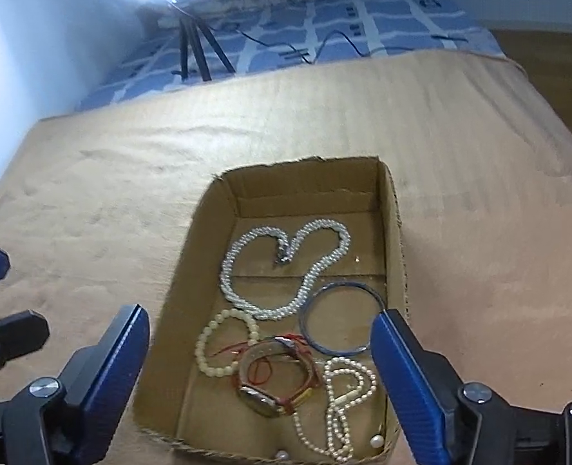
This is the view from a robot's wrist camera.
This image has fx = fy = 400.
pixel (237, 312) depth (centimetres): 33.2
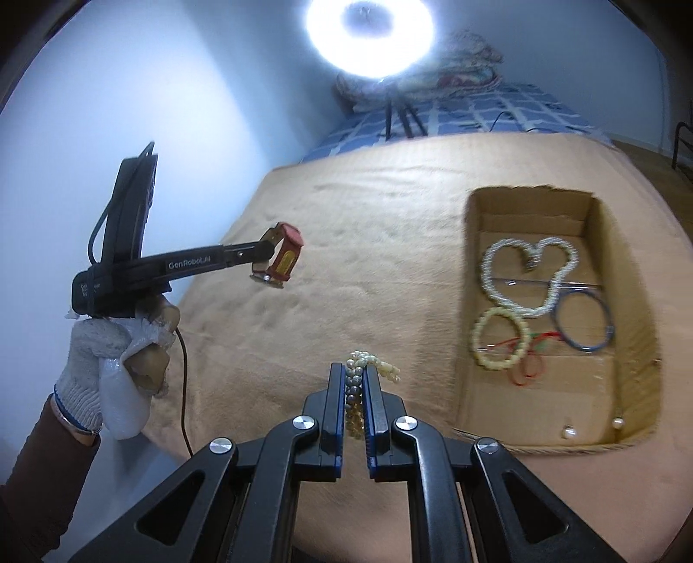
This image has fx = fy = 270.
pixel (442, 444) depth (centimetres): 6.3
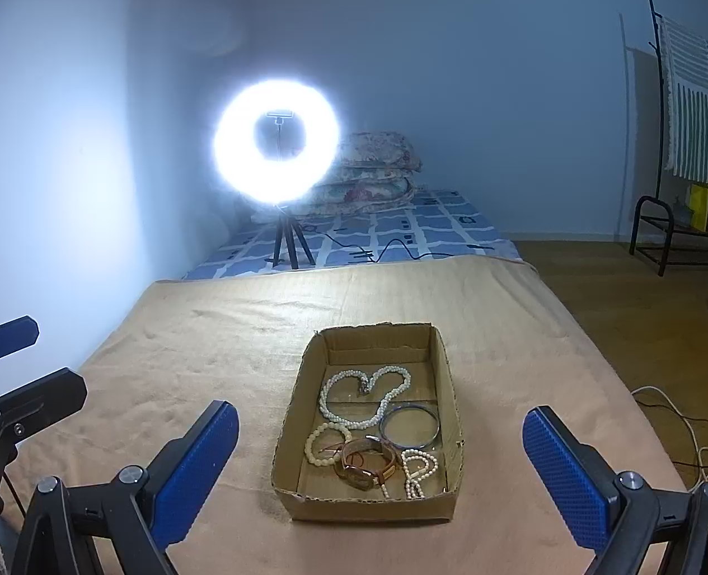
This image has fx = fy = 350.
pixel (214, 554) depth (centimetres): 24.2
